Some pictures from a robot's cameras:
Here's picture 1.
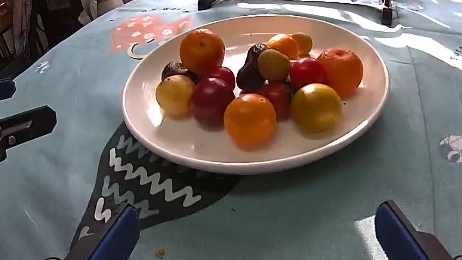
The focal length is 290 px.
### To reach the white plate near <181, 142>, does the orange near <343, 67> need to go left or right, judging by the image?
left

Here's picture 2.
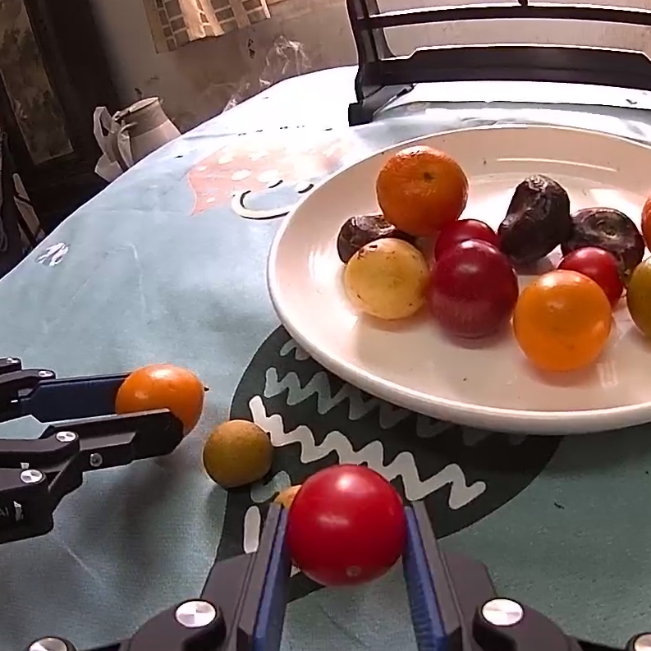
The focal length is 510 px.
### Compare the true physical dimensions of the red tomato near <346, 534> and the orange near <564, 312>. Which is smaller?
red tomato

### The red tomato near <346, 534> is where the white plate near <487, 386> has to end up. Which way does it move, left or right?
left

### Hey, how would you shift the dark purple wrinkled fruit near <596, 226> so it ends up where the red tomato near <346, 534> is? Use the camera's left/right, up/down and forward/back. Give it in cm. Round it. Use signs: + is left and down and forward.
[12, 11, -11]

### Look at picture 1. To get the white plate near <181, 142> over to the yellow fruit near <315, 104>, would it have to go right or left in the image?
right

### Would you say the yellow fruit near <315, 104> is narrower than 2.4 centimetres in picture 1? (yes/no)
no

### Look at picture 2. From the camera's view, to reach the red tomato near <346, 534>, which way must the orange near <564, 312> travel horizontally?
left

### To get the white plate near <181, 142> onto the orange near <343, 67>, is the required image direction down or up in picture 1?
up

